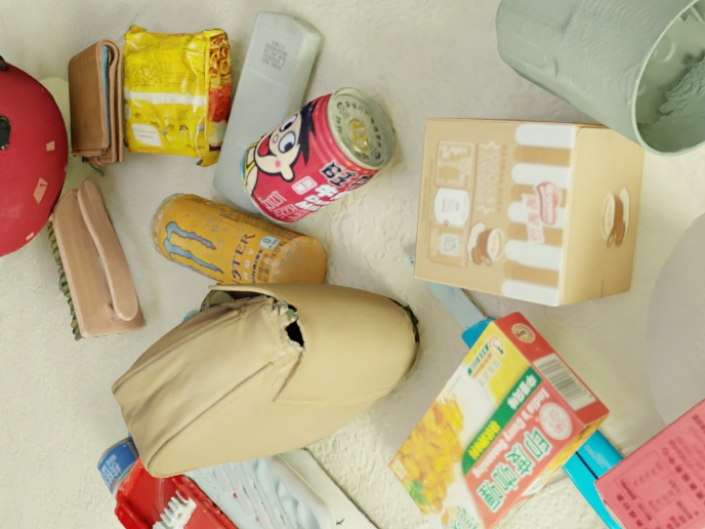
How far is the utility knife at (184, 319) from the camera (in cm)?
84.2
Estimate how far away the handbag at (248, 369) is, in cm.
60.3
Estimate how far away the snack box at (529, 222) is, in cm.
52.3
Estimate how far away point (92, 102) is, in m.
0.833
